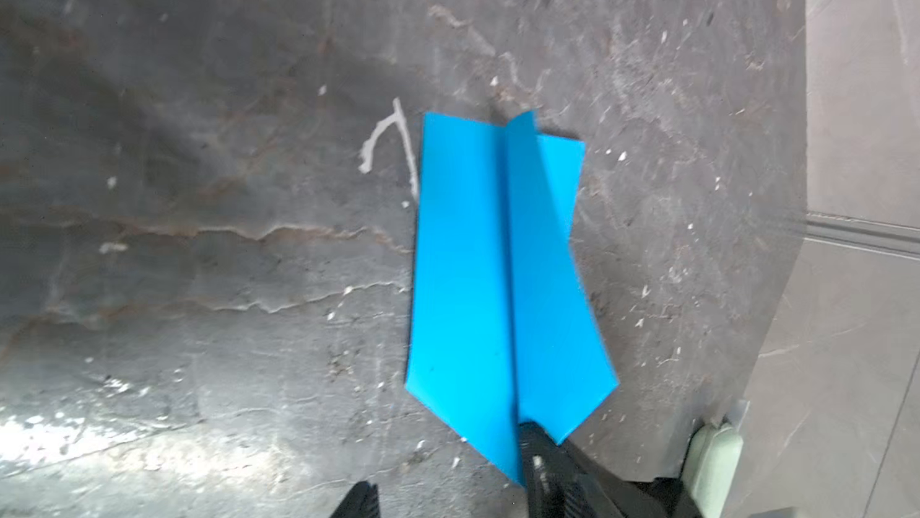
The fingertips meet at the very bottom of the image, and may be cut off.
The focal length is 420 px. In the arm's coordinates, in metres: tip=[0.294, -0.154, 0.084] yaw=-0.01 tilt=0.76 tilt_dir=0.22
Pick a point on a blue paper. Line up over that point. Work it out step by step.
Blue paper: at (472, 362)
Going straight down, the gripper lands at: (323, 375)
Offset right in the image ≈ 0.069 m
Offset up in the image ≈ -0.021 m, after correcting for the viewing angle (in raw pixels, the point is above the landing spot)
Image right, in the arm's axes = (cos(yaw), sin(yaw)) = (cos(-0.01), sin(-0.01)) = (1.000, -0.010)
Image up, in the arm's axes = (-sin(yaw), cos(yaw)) = (0.010, 1.000)
Move = offset right · image right + offset up · image up = 0.069 · (1.000, -0.010) + (-0.021) · (0.010, 1.000) = (0.069, -0.022) m
Goal = tip + move = (0.294, -0.154) + (0.069, -0.022) = (0.363, -0.176) m
Length of the move = √(0.069² + (-0.022)²) = 0.072 m
Lined up before moving (within 0.02 m)? 0.072 ≥ 0.02, so no
